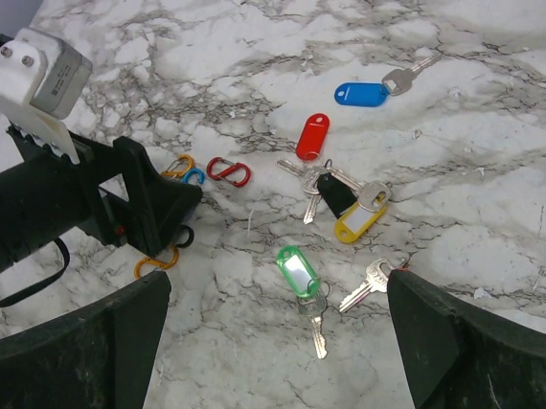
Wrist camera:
> With fingertips that can travel 49 cm in a straight line, would the gripper manage to reach the red clip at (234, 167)?
[a] No [b] Yes
b
> Is it at most 34 cm in a straight line from the gripper's fingertips to the blue-tagged key?
[a] Yes [b] No
a
> Is the red tag at (310, 141) left or right of the fingertips from this viewpoint?
[a] right [b] left
a
> Is it true that advancing the gripper 4 cm would make its fingertips overshoot the green tag at (294, 265)?
[a] No [b] Yes
a
> On screen, is the blue-tagged key positioned down or up compared with the green tag at (294, 265)?
[a] up [b] down
a
> Image-space vertical direction of the red tag at (310, 141) relative to the green tag at (294, 265): up or down?
[a] down [b] up
b
> Would the gripper's fingertips be short of the red tag at (310, 141) after a 40 cm push forward?
[a] No [b] Yes
a
